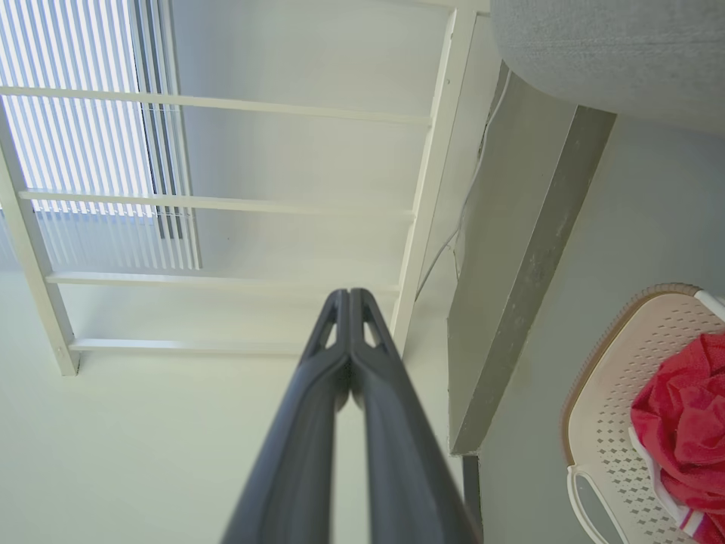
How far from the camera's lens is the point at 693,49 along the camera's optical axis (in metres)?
0.166

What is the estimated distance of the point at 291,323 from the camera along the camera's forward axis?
3.313ft

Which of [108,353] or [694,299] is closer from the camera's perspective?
[694,299]

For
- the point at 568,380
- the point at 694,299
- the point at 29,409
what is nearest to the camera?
the point at 694,299

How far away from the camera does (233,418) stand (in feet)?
3.020

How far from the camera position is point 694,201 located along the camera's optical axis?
0.470 m

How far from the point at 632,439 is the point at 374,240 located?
0.731 m

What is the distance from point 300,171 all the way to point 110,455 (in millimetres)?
851

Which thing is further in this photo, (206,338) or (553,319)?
(206,338)

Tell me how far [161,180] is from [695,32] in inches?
33.69

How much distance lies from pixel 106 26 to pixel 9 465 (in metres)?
1.018

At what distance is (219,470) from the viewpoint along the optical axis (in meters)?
0.879

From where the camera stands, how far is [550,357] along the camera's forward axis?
736 mm

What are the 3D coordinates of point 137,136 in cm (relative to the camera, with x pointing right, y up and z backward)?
(-45.8, 27.8, -71.6)

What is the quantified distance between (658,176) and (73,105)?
1002mm

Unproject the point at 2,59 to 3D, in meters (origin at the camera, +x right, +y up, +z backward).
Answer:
(-0.679, 0.403, -0.616)

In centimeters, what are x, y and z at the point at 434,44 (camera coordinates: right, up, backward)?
(16.5, 51.8, -83.4)

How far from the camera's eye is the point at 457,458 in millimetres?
998

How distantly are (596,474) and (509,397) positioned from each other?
41.6cm

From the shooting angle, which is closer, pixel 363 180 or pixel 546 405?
pixel 546 405

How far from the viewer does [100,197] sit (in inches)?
28.07

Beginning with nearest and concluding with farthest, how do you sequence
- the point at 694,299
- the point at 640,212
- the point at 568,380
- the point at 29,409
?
the point at 694,299 < the point at 640,212 < the point at 568,380 < the point at 29,409

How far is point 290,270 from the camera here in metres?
1.053
